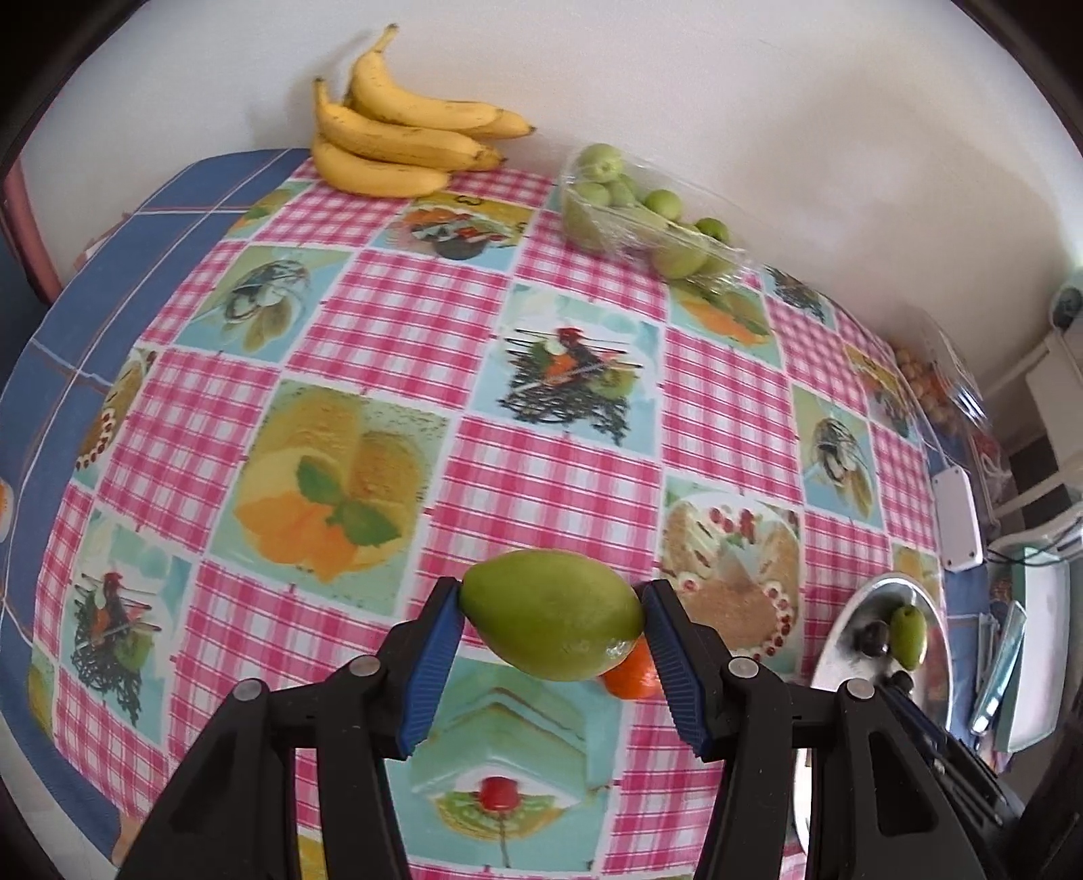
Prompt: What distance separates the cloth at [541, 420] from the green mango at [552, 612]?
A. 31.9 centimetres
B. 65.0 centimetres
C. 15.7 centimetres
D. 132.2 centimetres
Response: C

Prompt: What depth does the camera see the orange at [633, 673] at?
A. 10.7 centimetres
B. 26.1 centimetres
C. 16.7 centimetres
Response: C

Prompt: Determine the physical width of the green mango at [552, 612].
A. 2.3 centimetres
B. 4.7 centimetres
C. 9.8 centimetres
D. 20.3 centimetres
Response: B

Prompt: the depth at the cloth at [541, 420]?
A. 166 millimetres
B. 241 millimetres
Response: B

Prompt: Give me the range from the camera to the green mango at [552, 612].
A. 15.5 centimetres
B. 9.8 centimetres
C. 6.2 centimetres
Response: B

